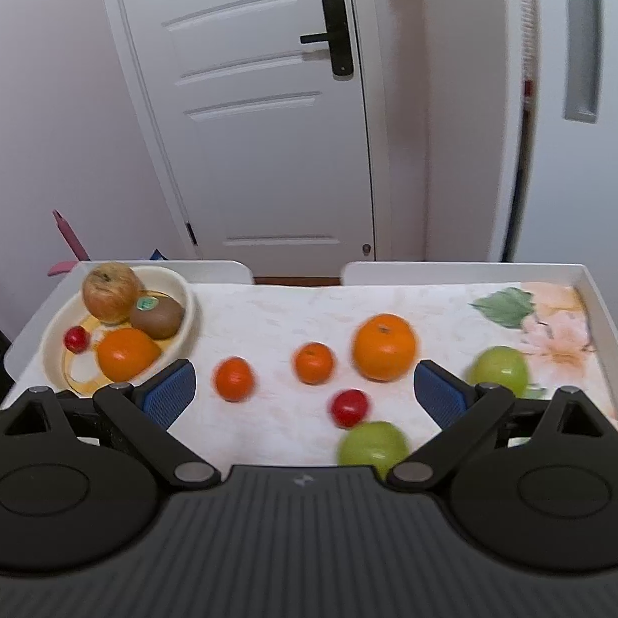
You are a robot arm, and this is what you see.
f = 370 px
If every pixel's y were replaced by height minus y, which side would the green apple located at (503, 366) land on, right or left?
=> right
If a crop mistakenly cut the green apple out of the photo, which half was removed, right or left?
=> right
